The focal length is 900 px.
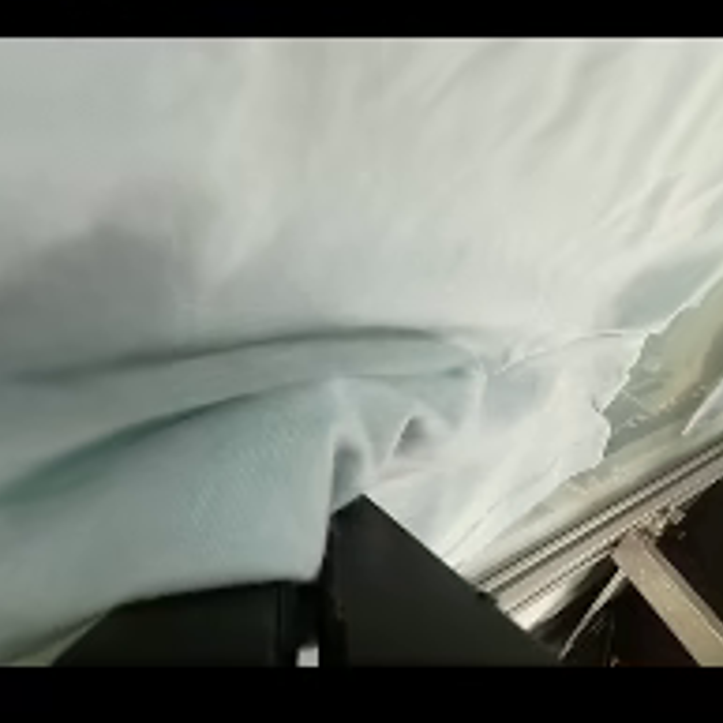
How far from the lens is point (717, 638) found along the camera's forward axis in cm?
52.7

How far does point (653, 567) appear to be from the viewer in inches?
21.76

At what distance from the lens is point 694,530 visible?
0.602 metres

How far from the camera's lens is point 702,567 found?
0.580 meters
